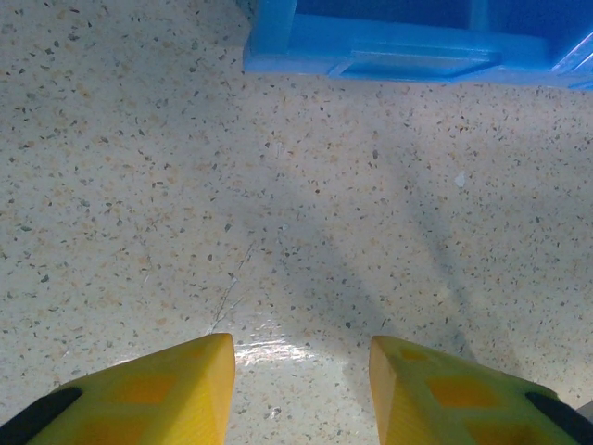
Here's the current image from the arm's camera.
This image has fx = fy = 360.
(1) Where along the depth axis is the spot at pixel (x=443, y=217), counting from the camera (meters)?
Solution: Around 0.231 m.
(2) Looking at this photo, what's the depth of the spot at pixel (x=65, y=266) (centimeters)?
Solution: Around 17.6 cm.
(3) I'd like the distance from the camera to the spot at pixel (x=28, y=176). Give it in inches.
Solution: Around 6.6 in.
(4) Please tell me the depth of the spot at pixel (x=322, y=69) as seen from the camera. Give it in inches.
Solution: Around 6.2 in.
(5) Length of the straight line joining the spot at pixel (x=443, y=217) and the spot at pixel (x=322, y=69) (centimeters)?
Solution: Around 12.8 cm.
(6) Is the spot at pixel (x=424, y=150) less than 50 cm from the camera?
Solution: Yep.
